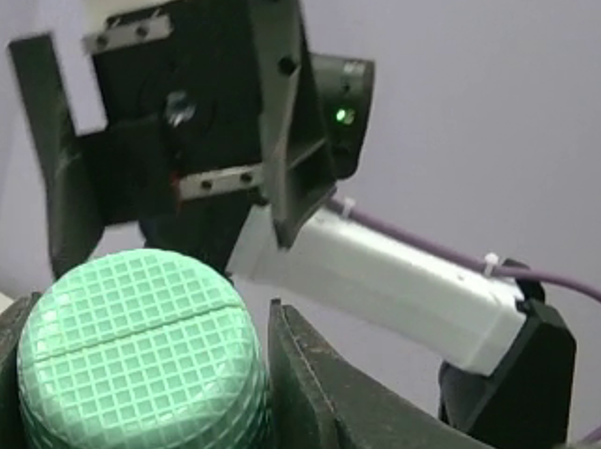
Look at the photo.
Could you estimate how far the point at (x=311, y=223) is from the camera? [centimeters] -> ~44 centimeters
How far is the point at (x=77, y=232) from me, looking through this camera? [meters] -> ~0.32 meters
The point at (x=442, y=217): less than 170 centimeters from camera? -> yep
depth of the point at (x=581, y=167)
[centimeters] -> ~77 centimeters
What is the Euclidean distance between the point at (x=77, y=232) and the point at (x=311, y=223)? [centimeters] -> ~16 centimeters
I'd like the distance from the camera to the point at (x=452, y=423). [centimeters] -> ~50 centimeters
